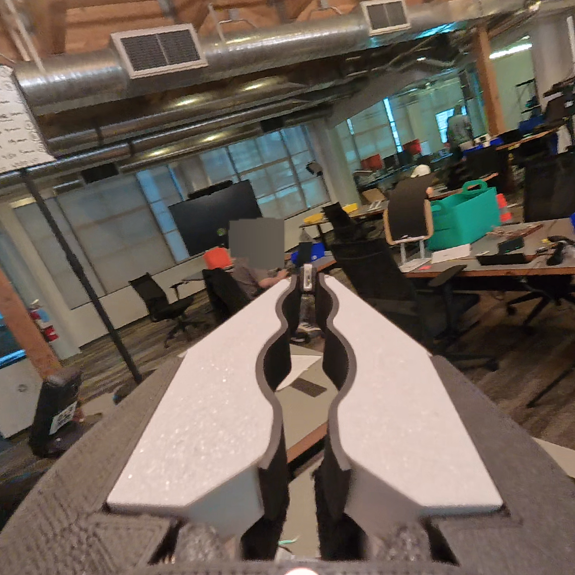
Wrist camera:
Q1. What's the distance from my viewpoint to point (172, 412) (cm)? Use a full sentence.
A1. Looking through the camera, point (172, 412) is about 7.9 cm away.

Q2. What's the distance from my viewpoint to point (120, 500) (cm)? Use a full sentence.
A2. Looking through the camera, point (120, 500) is about 6.3 cm away.

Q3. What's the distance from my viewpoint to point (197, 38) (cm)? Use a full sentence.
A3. Looking through the camera, point (197, 38) is about 365.1 cm away.

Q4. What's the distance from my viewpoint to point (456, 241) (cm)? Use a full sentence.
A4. Looking through the camera, point (456, 241) is about 247.7 cm away.

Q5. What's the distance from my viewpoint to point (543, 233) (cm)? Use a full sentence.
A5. Looking through the camera, point (543, 233) is about 216.4 cm away.

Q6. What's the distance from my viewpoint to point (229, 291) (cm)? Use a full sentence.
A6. Looking through the camera, point (229, 291) is about 343.4 cm away.

